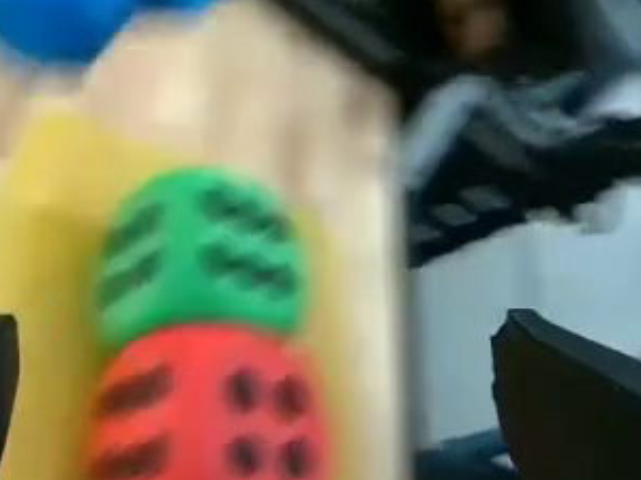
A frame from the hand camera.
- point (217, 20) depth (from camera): 530 millimetres
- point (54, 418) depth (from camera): 304 millimetres
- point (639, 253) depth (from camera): 2988 millimetres
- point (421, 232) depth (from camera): 827 millimetres
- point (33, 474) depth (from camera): 287 millimetres
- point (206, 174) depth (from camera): 327 millimetres
